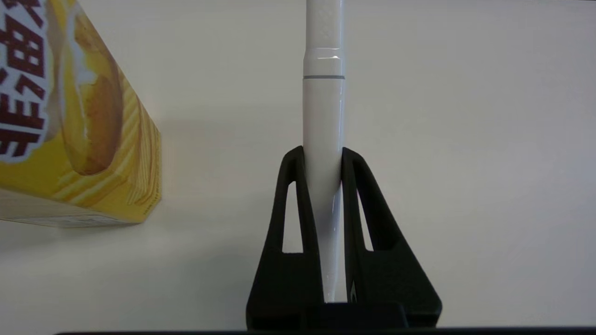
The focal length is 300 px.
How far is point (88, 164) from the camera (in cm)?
8.9
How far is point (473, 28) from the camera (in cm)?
26.9
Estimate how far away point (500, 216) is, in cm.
21.6
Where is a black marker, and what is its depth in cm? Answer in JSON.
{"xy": [324, 116], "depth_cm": 11.0}
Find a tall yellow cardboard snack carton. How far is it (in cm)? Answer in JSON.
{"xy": [79, 116], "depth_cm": 8.1}
